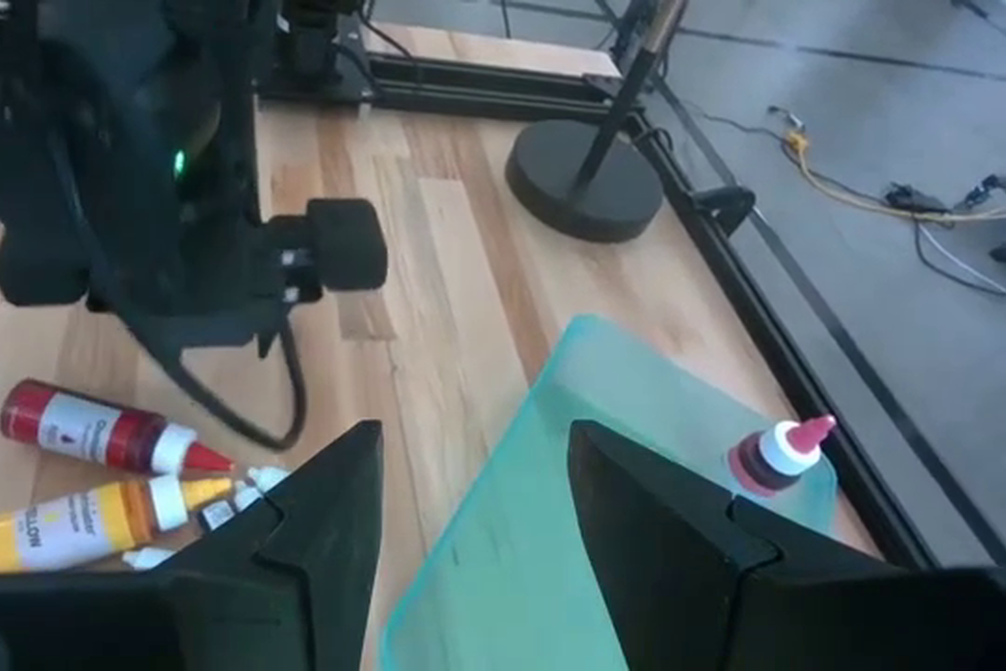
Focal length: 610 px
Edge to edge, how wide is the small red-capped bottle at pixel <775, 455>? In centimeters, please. For the small red-capped bottle at pixel <775, 455>, the width is 3.0 cm.
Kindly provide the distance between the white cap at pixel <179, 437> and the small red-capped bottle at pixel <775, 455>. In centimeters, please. The estimated distance from the small red-capped bottle at pixel <775, 455> to the white cap at pixel <179, 437> is 32.8 cm.
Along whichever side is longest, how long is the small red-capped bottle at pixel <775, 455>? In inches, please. Measured along its longest side, the small red-capped bottle at pixel <775, 455> is about 2.3 in.
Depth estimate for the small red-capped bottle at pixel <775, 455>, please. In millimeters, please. Measured from the camera, the small red-capped bottle at pixel <775, 455> is 333 mm away.
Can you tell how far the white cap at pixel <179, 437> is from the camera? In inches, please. Relative to the camera, the white cap at pixel <179, 437> sits at a depth of 12.9 in.
